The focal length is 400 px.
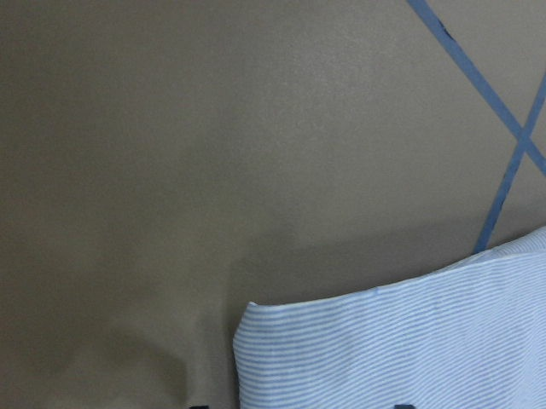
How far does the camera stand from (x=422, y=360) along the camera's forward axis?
21.1cm

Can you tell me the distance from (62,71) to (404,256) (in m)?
0.18

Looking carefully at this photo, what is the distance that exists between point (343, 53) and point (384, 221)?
87 mm

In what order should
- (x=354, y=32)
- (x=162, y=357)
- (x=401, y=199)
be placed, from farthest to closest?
(x=401, y=199), (x=354, y=32), (x=162, y=357)

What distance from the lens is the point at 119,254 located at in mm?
149

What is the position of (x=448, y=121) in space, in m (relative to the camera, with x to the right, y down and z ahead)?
(0.100, -0.049, 0.227)

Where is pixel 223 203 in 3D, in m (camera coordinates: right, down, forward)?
(-0.021, -0.002, 0.167)

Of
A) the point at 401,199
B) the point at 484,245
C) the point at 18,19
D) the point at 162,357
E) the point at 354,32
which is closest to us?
the point at 18,19

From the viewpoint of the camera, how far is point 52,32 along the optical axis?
0.440 feet

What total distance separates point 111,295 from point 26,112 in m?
0.07

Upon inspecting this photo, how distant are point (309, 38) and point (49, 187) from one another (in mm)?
125

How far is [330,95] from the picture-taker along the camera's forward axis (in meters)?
0.19

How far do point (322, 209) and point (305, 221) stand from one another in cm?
1.1

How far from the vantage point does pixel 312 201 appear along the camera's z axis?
0.615 ft

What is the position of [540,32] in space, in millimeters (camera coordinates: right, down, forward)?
(179, -117, 265)

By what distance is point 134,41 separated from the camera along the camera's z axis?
0.15 metres

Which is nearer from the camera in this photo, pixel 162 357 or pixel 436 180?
pixel 162 357

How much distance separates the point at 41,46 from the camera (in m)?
0.13

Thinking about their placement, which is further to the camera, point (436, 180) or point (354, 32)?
point (436, 180)

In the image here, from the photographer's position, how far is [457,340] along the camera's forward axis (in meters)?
0.23

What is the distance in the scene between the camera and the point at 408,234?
8.55 inches

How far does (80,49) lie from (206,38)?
47mm

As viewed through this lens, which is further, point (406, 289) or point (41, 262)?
point (406, 289)
